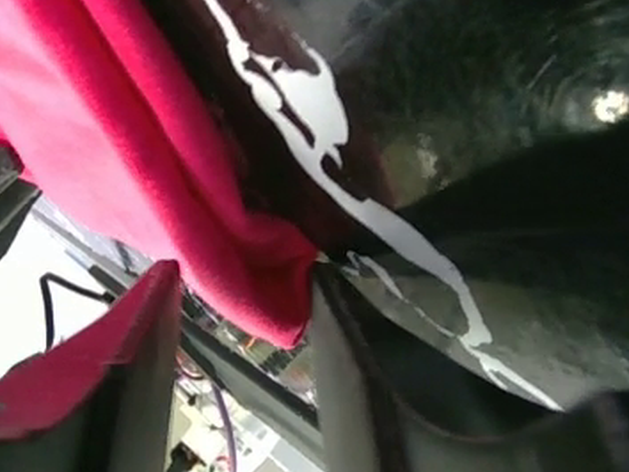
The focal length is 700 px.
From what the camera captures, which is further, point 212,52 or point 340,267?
point 340,267

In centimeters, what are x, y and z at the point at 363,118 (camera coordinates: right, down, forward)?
(0.6, -1.5, 9.1)

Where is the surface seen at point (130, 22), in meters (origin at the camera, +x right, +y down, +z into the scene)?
(-0.029, -0.033, 0.104)

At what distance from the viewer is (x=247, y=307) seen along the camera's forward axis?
0.138m

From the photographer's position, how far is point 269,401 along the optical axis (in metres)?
0.435

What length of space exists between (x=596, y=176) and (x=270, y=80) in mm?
49

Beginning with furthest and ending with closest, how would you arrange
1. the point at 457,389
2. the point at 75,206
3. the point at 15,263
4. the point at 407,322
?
the point at 15,263 > the point at 75,206 > the point at 407,322 > the point at 457,389

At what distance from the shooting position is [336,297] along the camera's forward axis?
0.120 meters

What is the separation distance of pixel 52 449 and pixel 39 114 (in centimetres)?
14.1

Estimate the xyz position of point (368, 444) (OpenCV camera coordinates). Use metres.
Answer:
(0.005, 0.022, 0.075)

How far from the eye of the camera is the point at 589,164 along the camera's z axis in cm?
6.8

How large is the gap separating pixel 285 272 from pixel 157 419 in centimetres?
4.7

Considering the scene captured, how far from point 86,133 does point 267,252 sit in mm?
57

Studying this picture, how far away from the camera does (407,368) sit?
91mm

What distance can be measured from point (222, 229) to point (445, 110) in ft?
0.210

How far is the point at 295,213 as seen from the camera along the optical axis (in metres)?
0.138

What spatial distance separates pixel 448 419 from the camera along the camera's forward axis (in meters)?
0.071

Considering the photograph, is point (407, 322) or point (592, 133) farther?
point (407, 322)

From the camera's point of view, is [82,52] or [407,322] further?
[407,322]

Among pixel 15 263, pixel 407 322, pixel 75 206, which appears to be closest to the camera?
pixel 407 322

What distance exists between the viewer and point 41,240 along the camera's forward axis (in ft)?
2.738

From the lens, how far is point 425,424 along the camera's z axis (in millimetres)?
65
